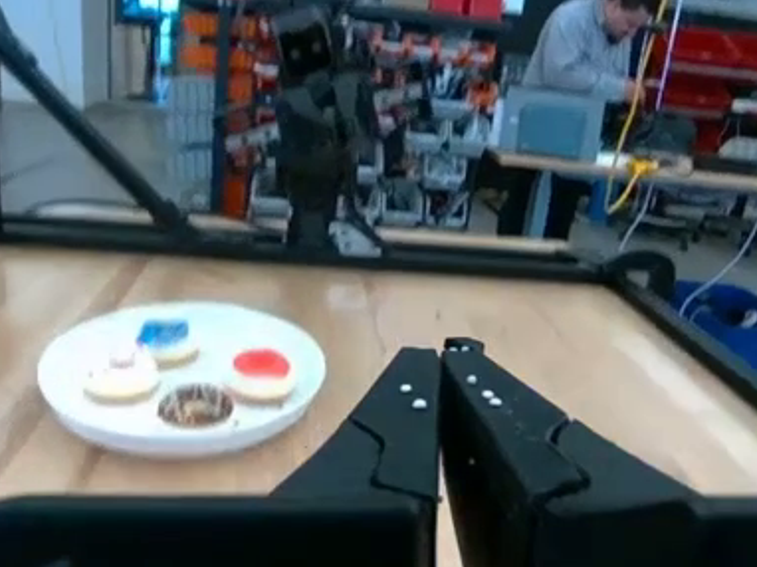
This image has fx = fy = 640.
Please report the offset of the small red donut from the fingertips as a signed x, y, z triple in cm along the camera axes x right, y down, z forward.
(-8.9, 6.1, 34.3)

